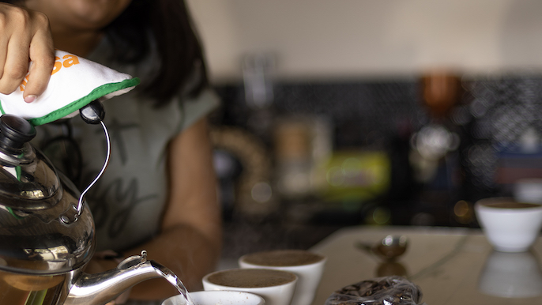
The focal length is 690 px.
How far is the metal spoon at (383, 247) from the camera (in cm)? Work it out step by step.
Edge pixels: (362, 249), (407, 237)
Real span parallel to the image plane ≈ 7.8 cm
Apparent span = √((407 - 362)² + (249 - 237)²) = 47 px
Distance = focal length × real span / apparent span = 690 × 7.8 / 47 = 114.5 cm
